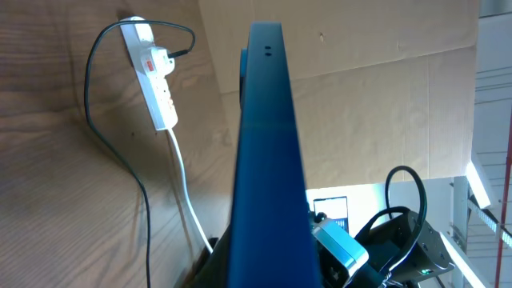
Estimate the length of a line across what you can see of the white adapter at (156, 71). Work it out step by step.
Actual size: about 19.0 cm
Endpoints: (140, 24), (175, 124)
Size in pixels = sqrt((175 - 140)^2 + (124 - 24)^2) = 106 px
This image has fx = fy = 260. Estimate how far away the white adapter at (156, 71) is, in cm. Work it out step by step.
Distance from the camera = focal length * actual size / size in pixels = 260 * 19.0 / 106 = 46.6 cm
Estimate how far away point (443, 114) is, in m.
0.772
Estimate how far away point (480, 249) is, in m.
3.092
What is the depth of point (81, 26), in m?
0.373
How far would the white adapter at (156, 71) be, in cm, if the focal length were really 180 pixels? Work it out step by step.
Distance from the camera = focal length * actual size / size in pixels = 180 * 19.0 / 106 = 32.3 cm
